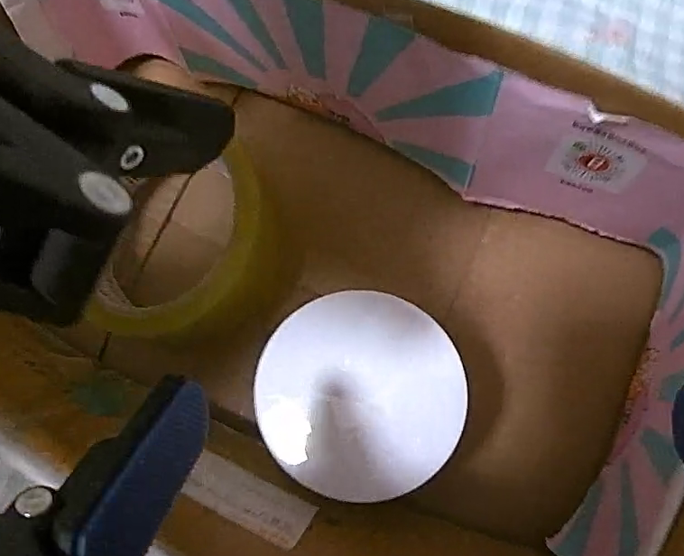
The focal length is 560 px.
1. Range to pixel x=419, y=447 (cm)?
16.1 centimeters
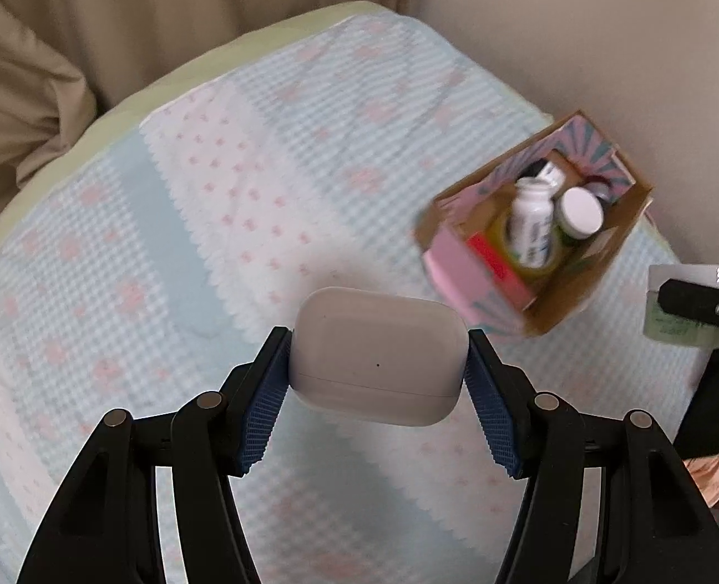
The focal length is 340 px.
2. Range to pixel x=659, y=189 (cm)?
49.6 centimeters
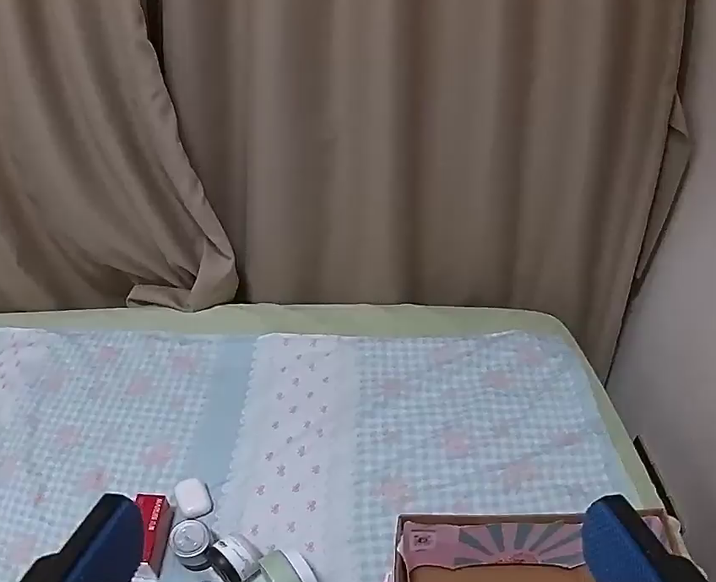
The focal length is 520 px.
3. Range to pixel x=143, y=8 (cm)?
69.3 centimeters
